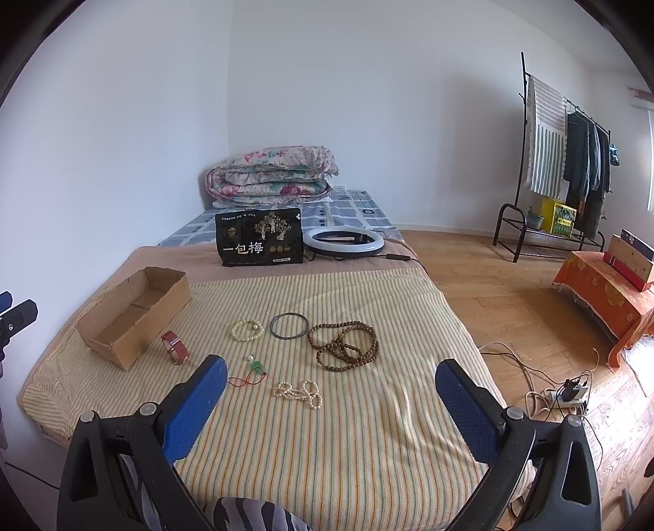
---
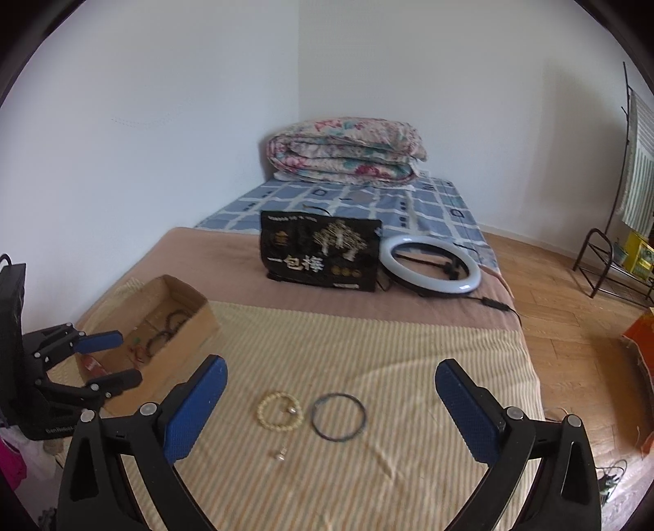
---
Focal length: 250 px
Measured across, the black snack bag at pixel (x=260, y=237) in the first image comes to 0.151 m.
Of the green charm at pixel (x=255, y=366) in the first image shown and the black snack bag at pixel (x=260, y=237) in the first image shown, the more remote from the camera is the black snack bag.
